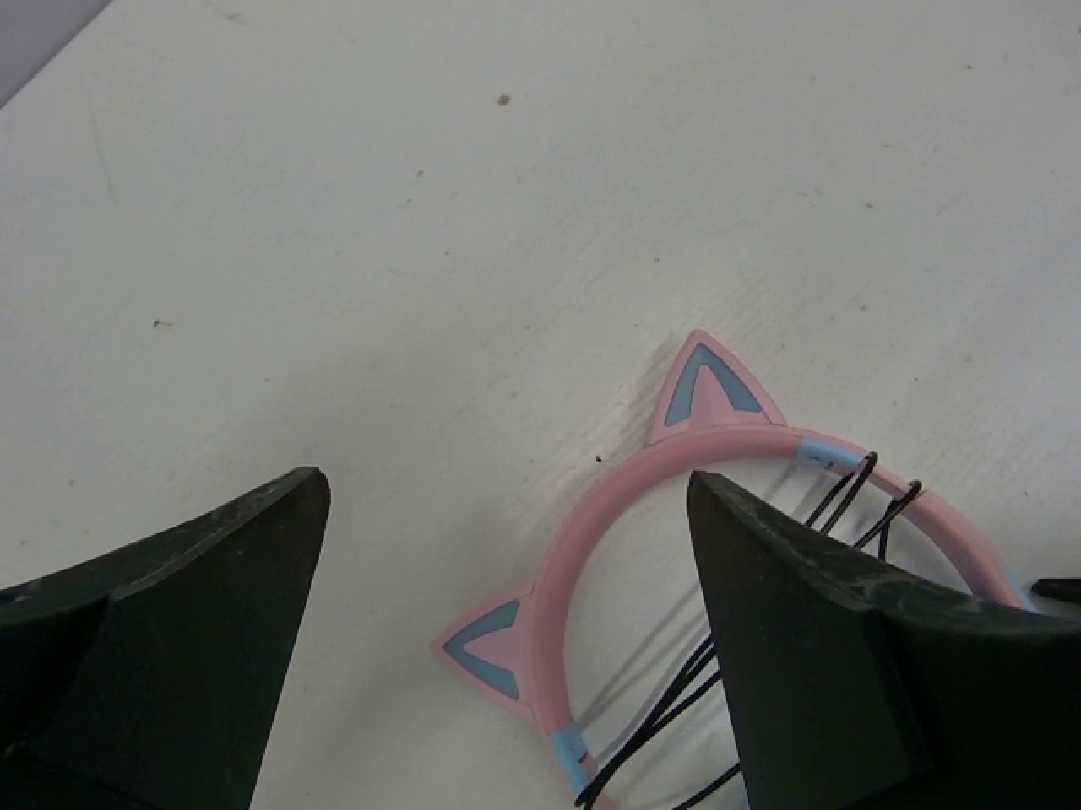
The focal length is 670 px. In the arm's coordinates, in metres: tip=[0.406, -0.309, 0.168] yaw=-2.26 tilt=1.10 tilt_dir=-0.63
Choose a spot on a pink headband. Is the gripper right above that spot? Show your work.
Pink headband: at (590, 523)
Where the gripper would land: (556, 520)
Gap right in the image: about 0.015 m
Gap up in the image: about -0.003 m
Image right, in the arm's axes = (cos(yaw), sin(yaw)) = (cos(-2.26), sin(-2.26)) = (-0.636, -0.772)
Image up, in the arm's axes = (-sin(yaw), cos(yaw)) = (0.772, -0.636)
Move = gap right * image right + gap up * image up = 0.015 * (-0.636, -0.772) + (-0.003) * (0.772, -0.636) = (-0.012, -0.010) m
Target = tip + move = (0.406, -0.309) + (-0.012, -0.010) = (0.394, -0.319) m
Length of the move = sqrt((-0.012)^2 + (-0.010)^2) = 0.016 m
Lined up (within 0.02 m)? 0.016 < 0.02, so yes
